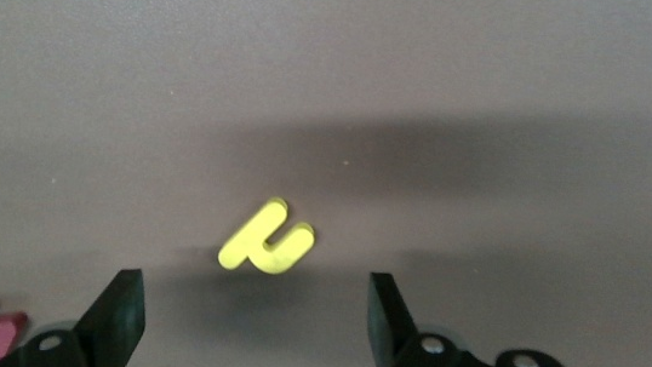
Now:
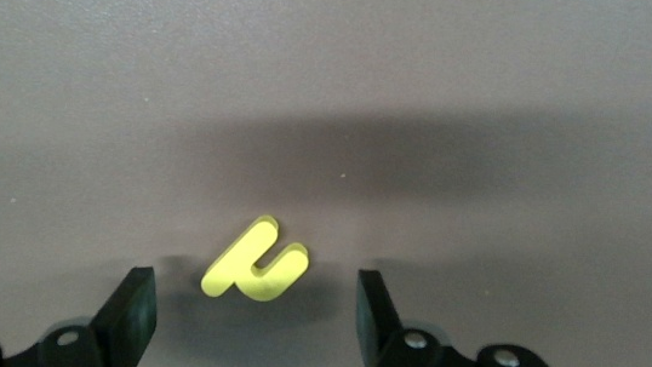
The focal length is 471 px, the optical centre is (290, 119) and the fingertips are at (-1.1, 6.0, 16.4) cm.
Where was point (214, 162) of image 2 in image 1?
[231, 149]
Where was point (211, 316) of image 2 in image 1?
[225, 287]
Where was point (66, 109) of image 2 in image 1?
[100, 101]
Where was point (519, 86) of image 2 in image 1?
[508, 85]
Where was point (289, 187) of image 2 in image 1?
[298, 173]
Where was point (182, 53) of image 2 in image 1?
[204, 52]
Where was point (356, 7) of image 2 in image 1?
[359, 12]
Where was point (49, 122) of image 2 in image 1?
[85, 112]
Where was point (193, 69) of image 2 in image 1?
[213, 66]
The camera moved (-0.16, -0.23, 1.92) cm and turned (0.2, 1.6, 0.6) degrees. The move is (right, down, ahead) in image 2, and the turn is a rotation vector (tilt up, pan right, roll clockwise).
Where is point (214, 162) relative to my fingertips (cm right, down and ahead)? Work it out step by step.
Match in image 1: (231, 149)
Lens distortion: small
With the camera's turn undone = (231, 149) rotated by (-0.2, -1.6, -0.6) degrees = (218, 151)
Parallax in y = 151 - 162 = -11 px
Pixels from centre = 151 - 119 = 32 px
Depth = (focal length * move down - pixels from centre * move ahead) / parallax = (471 * (-0.23) - 32 * 1.92) / (-11) = (-108.33 - 61.44) / (-11) = -169.77 / (-11) = 15.4 cm
Right of the camera = (x - centre x) * depth / focal length = (214 - 290) * 15.4 / 471 = -2.5 cm
Down from the camera = (y - centre y) * depth / focal length = (162 - 119) * 15.4 / 471 = 1.4 cm
Offset = (right, down, depth) - fingertips = (-2.5, 1.4, 15.4) - (-1.1, 6.0, 16.4) = (-1.4, -4.6, -1.0) cm
Is that point where the fingertips would close? no
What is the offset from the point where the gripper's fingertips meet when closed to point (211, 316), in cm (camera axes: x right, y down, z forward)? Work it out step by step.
Match in image 1: (225, 287)
Lens distortion: small
With the camera's turn undone = (225, 287) rotated by (-0.2, -1.6, -0.6) degrees = (213, 290)
Parallax in y = 290 - 316 = -26 px
Pixels from centre = 290 - 119 = 171 px
Depth = (focal length * move down - pixels from centre * move ahead) / parallax = (471 * (-0.23) - 171 * 1.92) / (-26) = (-108.33 - 328.32) / (-26) = -436.65 / (-26) = 16.8 cm
Right of the camera = (x - centre x) * depth / focal length = (211 - 290) * 16.8 / 471 = -2.8 cm
Down from the camera = (y - centre y) * depth / focal length = (316 - 119) * 16.8 / 471 = 7.0 cm
Offset = (right, down, depth) - fingertips = (-2.8, 7.0, 16.8) - (-1.1, 6.0, 16.4) = (-1.7, 1.0, 0.4) cm
Is that point where the fingertips would close? maybe
